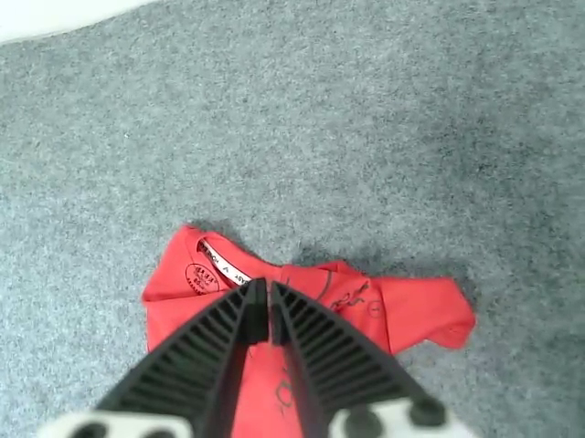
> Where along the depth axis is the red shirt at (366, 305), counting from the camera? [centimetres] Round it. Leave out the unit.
27
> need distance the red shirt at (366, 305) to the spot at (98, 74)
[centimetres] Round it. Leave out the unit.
34
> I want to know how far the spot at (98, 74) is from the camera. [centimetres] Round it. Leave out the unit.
41
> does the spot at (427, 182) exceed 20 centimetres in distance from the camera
Yes.
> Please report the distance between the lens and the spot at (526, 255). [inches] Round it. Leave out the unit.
11
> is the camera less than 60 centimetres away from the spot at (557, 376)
Yes.
